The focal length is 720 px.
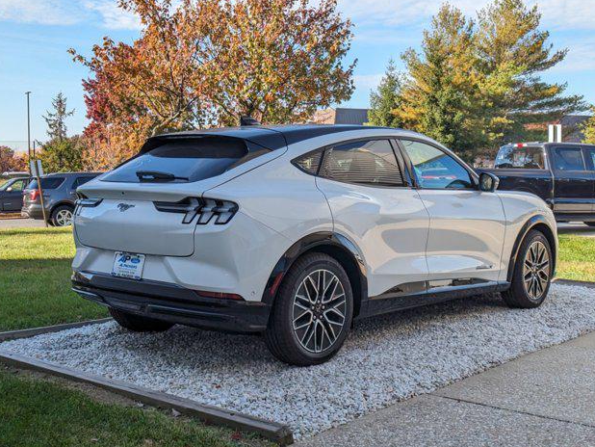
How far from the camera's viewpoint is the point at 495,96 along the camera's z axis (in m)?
56.0

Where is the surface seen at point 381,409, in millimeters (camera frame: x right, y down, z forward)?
(489, 1081, 4162)

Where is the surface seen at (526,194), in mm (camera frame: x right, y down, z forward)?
(2329, -299, 7300)

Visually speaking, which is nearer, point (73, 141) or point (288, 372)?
point (288, 372)

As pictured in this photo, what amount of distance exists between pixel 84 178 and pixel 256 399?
20.5 m

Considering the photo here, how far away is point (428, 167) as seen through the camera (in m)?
6.13

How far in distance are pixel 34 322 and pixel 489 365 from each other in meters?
3.95

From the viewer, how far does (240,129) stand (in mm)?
5335

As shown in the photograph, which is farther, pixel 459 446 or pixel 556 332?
pixel 556 332

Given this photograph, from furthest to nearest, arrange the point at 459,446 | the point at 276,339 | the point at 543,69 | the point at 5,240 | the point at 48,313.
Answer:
1. the point at 543,69
2. the point at 5,240
3. the point at 48,313
4. the point at 276,339
5. the point at 459,446

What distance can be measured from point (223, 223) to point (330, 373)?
1.24 metres

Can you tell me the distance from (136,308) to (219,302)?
0.68 metres

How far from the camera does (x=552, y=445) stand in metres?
3.62

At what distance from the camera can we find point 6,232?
736 inches

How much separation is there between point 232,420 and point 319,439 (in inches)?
18.3

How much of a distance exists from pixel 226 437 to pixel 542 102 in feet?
198

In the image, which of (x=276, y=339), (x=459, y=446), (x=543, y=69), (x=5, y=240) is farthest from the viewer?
(x=543, y=69)

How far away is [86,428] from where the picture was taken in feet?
12.2

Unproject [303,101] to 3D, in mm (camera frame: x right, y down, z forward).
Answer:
(224, -4364, 25682)

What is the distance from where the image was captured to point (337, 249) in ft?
16.5

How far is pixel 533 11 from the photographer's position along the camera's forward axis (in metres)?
58.9

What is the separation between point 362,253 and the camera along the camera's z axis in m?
5.17
